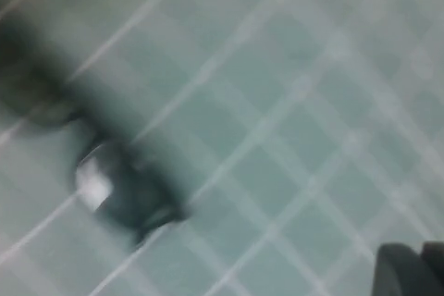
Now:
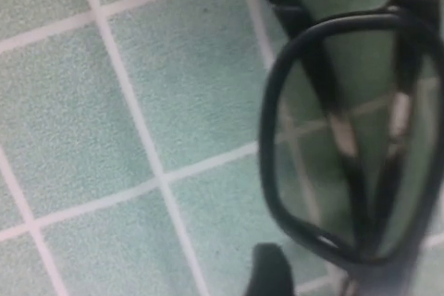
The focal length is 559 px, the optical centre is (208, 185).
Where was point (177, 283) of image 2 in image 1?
[54, 191]
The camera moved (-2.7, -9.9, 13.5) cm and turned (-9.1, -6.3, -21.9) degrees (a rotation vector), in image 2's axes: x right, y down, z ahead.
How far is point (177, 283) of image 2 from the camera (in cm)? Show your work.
In image 1: (54, 191)
Lens distortion: small
With the camera's turn undone = (54, 191) rotated by (9.1, 6.3, 21.9) degrees = (140, 58)
Disparity in y = 58 − 283 = -225 px
Pixels from centre = 58 − 185 = -127 px
Depth = (focal length × move down − pixels from centre × move ahead) / disparity = (559 × (-9.9) − (-127) × 13.5) / (-225) = (-5534.1 − (-1714.5)) / (-225) = -3819.6 / (-225) = 17.0 cm
